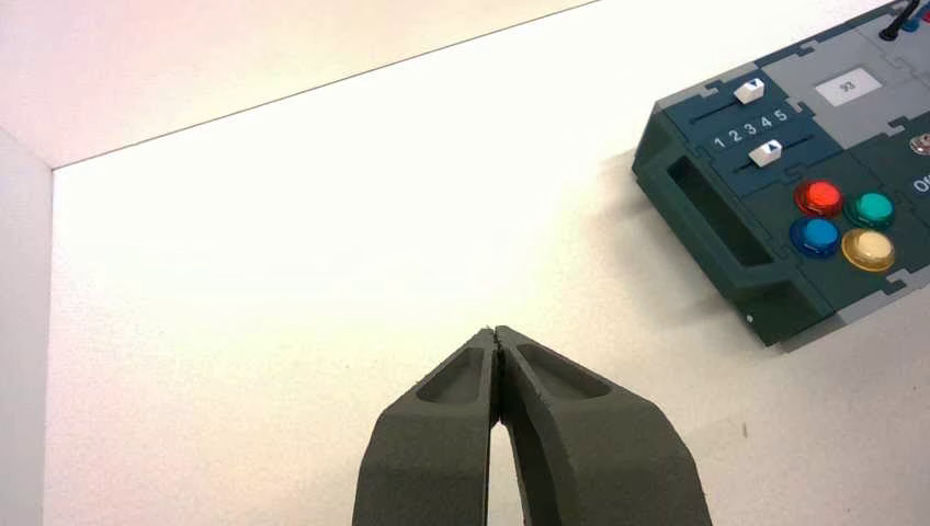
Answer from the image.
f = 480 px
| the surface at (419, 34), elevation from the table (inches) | 1.0 |
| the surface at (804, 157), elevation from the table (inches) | 3.4 |
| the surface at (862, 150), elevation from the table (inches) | 3.4 |
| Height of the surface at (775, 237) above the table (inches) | 3.4 |
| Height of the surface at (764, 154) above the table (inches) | 3.9 |
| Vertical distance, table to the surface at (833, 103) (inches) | 3.3 |
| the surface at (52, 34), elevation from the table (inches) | 5.4 |
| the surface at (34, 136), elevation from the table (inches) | 1.9 |
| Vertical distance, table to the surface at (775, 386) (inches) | 0.0 |
